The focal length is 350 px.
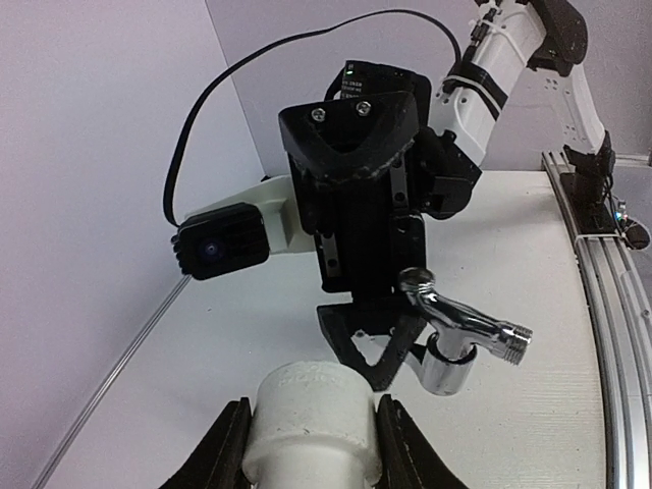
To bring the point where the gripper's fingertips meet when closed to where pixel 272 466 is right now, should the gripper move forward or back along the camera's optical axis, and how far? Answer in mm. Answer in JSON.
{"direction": "back", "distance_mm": 27}

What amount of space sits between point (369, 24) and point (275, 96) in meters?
0.303

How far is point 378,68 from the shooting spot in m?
0.226

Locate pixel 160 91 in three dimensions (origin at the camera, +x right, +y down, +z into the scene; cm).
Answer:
(-32.5, -30.4, 62.4)

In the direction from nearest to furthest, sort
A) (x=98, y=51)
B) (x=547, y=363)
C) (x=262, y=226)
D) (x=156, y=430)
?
(x=262, y=226) → (x=547, y=363) → (x=156, y=430) → (x=98, y=51)

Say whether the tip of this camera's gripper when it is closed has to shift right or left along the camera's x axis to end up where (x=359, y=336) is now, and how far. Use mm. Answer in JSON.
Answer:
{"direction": "right", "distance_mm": 24}

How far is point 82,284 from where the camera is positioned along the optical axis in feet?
1.618

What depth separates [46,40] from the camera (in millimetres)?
379

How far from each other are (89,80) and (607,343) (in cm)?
87.6

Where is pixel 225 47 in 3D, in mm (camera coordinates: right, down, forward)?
(-236, -490, 778)

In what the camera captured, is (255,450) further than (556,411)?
No

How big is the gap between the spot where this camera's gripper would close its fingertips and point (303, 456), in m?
0.027

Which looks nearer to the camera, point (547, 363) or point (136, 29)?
point (547, 363)

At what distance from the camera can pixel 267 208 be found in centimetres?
19.7

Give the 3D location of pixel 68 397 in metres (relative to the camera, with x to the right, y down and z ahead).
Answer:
(-0.427, 0.274, 0.446)

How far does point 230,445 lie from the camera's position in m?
0.070

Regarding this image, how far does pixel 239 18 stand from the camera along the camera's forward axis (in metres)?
0.715

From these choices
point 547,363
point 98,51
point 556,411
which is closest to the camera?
point 556,411

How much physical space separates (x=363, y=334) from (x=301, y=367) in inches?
4.25

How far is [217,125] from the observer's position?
2.628 feet

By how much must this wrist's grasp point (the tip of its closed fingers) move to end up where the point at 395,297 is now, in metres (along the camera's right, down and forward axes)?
(0.046, -0.016, 0.109)

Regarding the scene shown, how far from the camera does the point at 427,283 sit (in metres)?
0.186

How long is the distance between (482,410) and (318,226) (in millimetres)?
304

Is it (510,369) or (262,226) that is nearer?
(262,226)

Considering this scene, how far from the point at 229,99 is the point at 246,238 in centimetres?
76.1

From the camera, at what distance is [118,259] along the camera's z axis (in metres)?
0.564

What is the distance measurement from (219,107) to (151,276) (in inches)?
17.56
